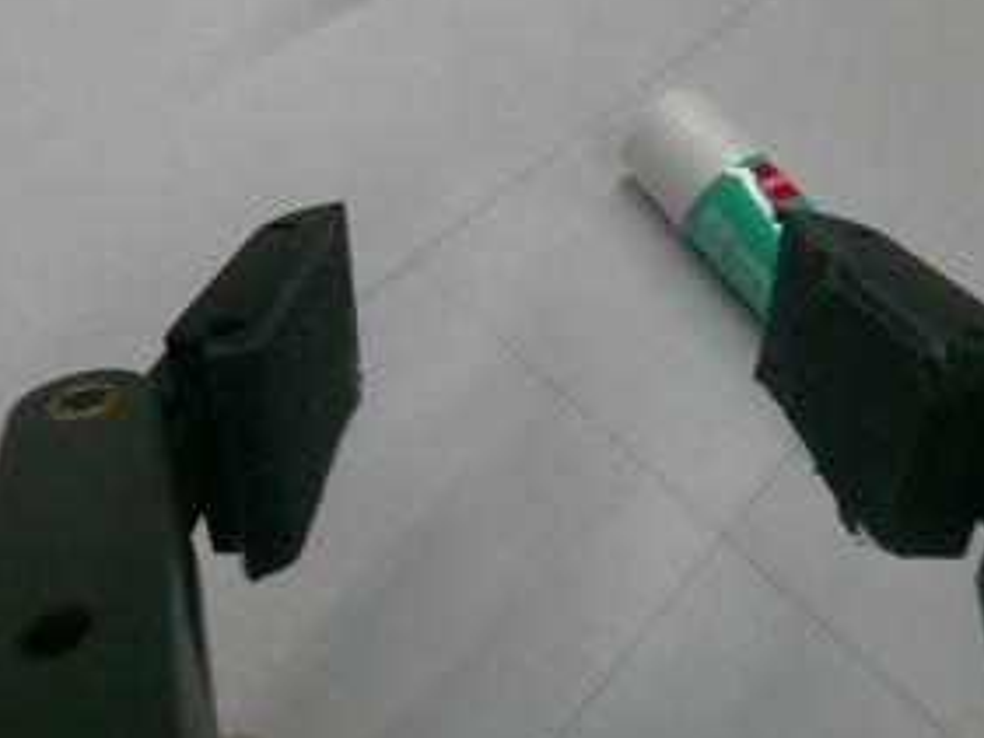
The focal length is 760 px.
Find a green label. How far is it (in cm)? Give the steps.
Pixel: (730, 225)
Edge pixels: (720, 265), (794, 191)
Span in pixels = sqrt((794 - 720)^2 + (265 - 191)^2) = 105 px
Real span ≈ 2.2 cm
Distance = focal length * real span / span in pixels = 760 * 2.2 / 105 = 15.9 cm
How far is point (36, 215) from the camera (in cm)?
17.9
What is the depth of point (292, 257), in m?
0.095
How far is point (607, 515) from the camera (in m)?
0.153
